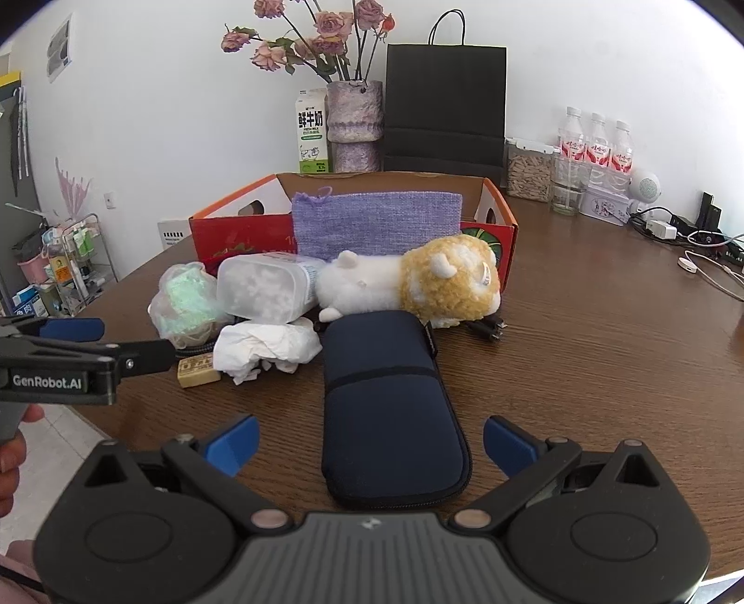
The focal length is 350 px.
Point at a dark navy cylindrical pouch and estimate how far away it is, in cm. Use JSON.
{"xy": [394, 439], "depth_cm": 16.0}
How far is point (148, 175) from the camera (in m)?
1.044
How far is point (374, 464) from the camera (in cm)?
15.3
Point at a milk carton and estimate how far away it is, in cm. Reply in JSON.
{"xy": [311, 103], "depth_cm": 66.7}
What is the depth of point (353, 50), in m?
0.564
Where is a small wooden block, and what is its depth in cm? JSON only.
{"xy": [195, 370], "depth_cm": 22.3}
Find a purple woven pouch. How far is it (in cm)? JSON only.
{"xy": [362, 223], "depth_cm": 27.2}
